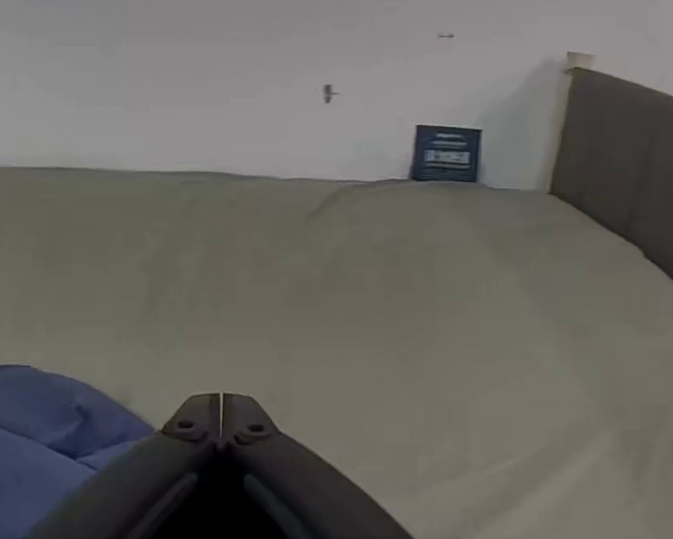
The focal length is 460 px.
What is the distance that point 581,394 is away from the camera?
1.614 ft

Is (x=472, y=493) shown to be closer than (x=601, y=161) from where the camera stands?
Yes

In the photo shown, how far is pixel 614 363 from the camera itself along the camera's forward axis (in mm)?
533

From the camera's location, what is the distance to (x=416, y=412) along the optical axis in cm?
46.0

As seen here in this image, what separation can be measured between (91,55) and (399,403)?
92.7 centimetres

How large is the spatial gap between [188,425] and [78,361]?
1.375ft

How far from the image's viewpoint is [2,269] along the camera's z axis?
0.54 meters

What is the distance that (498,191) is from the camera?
3.450 feet

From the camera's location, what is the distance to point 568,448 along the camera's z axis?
1.399 feet

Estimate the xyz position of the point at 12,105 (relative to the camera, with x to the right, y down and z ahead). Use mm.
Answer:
(-757, -375, 857)

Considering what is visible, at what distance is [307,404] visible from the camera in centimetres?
45.3

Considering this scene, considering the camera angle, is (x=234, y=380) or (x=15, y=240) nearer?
(x=234, y=380)

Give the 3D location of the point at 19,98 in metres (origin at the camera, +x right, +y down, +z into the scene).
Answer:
(-0.732, -0.390, 0.852)

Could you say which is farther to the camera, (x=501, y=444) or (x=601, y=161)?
(x=601, y=161)

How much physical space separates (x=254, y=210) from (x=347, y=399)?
454mm

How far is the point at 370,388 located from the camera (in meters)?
0.48

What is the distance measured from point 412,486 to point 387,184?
2.384 feet

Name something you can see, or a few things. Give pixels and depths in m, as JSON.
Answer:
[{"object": "bed", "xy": [293, 288], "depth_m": 0.621}]
